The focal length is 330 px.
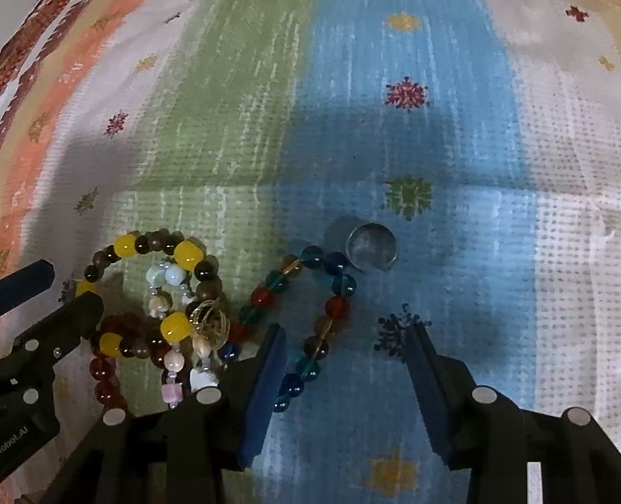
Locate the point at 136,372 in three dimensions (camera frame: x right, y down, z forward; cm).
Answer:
(-9.0, 6.0, 14.3)

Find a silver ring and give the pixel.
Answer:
(372, 243)

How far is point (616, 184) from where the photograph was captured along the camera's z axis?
11.2 cm

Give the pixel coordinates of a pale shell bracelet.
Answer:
(171, 356)

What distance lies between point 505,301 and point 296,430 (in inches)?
3.94

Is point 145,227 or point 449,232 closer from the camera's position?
point 449,232

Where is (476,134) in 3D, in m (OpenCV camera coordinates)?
(0.077, -0.056, 0.134)

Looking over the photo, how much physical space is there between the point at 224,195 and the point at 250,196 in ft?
0.045

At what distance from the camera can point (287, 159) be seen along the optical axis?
0.152 meters

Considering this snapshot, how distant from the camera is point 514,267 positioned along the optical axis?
0.386 ft

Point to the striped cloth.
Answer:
(563, 175)

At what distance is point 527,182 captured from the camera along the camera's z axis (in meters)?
0.124

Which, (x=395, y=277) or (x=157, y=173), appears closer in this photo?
(x=395, y=277)

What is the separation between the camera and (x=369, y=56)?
0.159 m

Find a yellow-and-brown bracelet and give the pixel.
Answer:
(125, 247)

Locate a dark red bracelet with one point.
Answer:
[103, 381]

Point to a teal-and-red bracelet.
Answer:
(329, 308)

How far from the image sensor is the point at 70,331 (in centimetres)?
11.1

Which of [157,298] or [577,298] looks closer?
[577,298]

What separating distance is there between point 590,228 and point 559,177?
29 mm

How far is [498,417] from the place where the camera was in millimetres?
62

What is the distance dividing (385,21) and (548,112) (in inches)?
4.43

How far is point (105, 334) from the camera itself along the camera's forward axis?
0.447 feet
